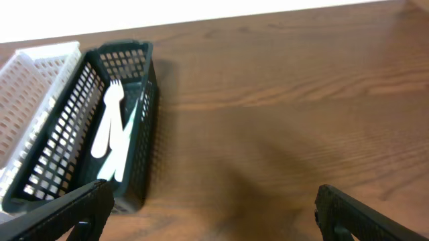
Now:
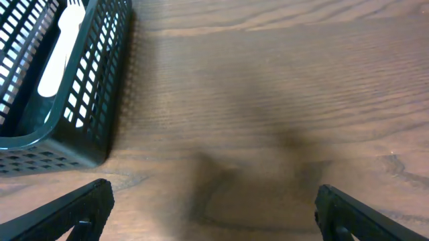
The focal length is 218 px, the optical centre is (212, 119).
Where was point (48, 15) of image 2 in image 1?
[97, 93]
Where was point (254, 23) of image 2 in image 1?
[248, 100]
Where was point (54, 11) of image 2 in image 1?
[101, 90]
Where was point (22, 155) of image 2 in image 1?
hidden
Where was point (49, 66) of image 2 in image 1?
[97, 133]
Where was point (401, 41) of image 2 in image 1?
[355, 116]
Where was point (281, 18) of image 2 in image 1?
[268, 96]
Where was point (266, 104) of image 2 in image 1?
[257, 164]
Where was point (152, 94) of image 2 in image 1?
[174, 156]
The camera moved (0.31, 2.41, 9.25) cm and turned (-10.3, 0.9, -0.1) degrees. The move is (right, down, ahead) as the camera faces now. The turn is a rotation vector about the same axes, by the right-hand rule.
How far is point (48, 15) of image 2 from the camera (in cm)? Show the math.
Match in image 1: (97, 93)
Lens distortion: small
With the camera's turn undone = (97, 93) rotated by (10.3, -0.9, 0.1) degrees = (88, 51)
Disparity in x = 88 - 48 = 40 px
Pixels from centre = 88 - 212 = -124 px
Depth = (focal length * move right - pixels from centre * move ahead) / disparity = (218 * 0.31 - (-124) * 9.25) / 40 = (67.58 - (-1147)) / 40 = 1214.58 / 40 = 30.4 cm
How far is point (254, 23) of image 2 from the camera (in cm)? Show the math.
Match in image 1: (248, 100)
Lens distortion: small
With the camera's turn undone = (248, 100) rotated by (10.3, -0.9, 0.1) degrees = (246, 60)
Disparity in y = 60 - 23 = 37 px
Pixels from centre = 60 - 119 = -59 px
Depth = (focal length * move down - pixels from centre * move ahead) / disparity = (218 * 2.41 - (-59) * 9.25) / 37 = (525.38 - (-545.75)) / 37 = 1071.13 / 37 = 28.9 cm
